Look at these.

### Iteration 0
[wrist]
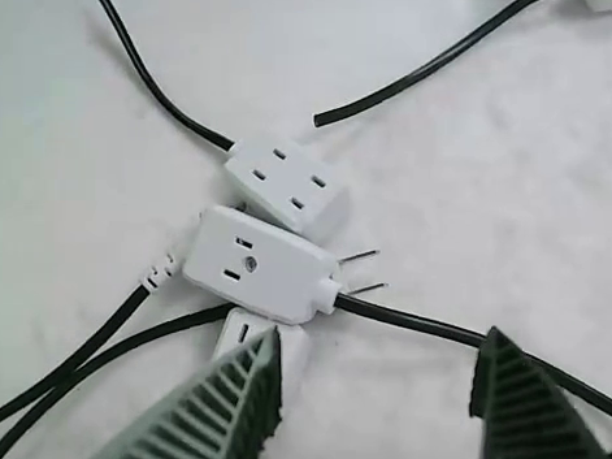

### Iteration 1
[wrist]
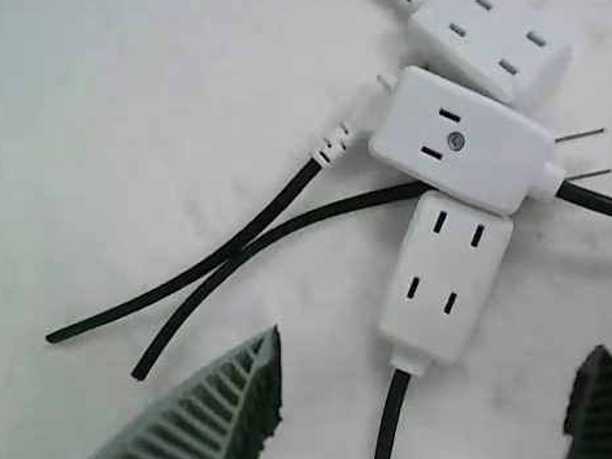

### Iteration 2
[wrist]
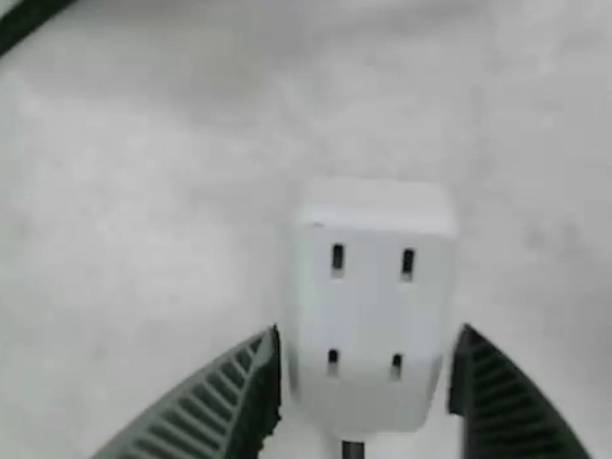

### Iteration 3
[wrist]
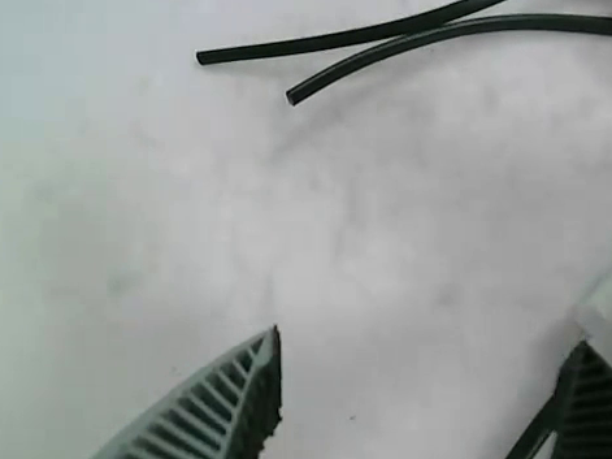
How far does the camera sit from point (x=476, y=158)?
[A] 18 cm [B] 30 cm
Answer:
[A] 18 cm
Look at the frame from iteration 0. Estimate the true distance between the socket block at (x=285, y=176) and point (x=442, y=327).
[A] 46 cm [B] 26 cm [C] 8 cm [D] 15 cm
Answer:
[C] 8 cm
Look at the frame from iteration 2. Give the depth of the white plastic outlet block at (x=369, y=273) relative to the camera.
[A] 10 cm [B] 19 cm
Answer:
[A] 10 cm
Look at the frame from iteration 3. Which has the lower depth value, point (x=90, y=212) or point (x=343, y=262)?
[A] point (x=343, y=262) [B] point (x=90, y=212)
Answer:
[A] point (x=343, y=262)
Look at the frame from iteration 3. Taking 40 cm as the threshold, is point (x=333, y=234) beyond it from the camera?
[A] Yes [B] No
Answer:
[B] No
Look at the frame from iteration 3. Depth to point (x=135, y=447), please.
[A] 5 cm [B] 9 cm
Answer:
[B] 9 cm
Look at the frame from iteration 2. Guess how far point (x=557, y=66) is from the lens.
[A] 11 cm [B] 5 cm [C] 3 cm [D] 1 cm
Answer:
[A] 11 cm
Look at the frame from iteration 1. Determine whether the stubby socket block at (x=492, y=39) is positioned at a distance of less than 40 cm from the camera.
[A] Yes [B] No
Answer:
[A] Yes
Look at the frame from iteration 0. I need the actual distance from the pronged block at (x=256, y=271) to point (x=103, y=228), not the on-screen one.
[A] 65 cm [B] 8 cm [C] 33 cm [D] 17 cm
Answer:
[B] 8 cm
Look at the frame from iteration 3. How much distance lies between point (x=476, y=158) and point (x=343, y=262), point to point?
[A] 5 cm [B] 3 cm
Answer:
[A] 5 cm
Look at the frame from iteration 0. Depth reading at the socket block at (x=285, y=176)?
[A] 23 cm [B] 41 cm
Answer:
[A] 23 cm
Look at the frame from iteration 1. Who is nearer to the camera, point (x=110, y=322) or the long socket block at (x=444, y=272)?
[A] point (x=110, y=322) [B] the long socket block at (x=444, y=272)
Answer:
[B] the long socket block at (x=444, y=272)
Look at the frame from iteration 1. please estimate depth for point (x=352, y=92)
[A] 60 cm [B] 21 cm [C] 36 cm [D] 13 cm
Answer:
[B] 21 cm
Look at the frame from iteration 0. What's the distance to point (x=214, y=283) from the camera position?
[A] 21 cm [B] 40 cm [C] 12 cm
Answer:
[A] 21 cm
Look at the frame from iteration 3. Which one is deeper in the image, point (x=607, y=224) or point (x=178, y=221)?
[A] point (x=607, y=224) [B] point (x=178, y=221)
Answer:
[B] point (x=178, y=221)
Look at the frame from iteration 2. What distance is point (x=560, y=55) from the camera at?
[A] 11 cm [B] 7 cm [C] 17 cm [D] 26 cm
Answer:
[A] 11 cm
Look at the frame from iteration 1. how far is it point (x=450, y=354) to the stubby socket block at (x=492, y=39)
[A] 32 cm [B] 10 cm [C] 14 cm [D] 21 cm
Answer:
[B] 10 cm
